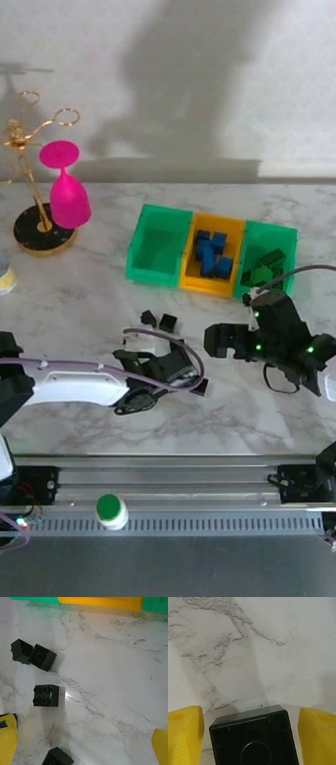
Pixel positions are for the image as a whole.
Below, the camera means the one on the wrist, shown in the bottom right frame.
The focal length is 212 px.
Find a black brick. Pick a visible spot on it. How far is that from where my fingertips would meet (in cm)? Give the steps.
Where the fingertips would meet: pixel (250, 716), depth ≈ 9.5 cm
Black brick: pixel (254, 743), depth ≈ 8.0 cm
Forward = object depth − fingertip depth = 8.0 − 9.5 = -1.5 cm
Right of the fingertips ≈ 0.1 cm
Down from the fingertips ≈ 0.6 cm
Distance = √(forward² + right² + down²) = √((-1.5)² + 0.1² + 0.6²) = 1.6 cm
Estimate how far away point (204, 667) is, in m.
0.108
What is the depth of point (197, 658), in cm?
10.9
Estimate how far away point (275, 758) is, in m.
0.081
